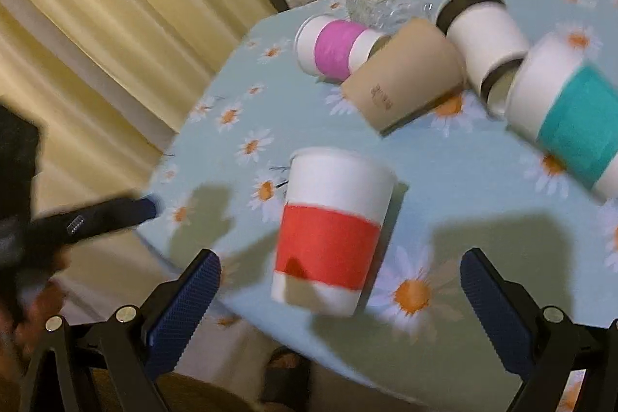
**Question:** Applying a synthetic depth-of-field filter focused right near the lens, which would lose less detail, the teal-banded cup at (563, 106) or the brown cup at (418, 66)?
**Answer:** The teal-banded cup.

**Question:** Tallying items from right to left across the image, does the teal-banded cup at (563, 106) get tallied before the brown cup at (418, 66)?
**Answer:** Yes.

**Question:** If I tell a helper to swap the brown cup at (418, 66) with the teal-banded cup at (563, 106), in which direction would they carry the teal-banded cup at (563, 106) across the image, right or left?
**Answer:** Left.

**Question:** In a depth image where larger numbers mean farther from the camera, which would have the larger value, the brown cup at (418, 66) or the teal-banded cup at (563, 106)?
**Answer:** The brown cup.

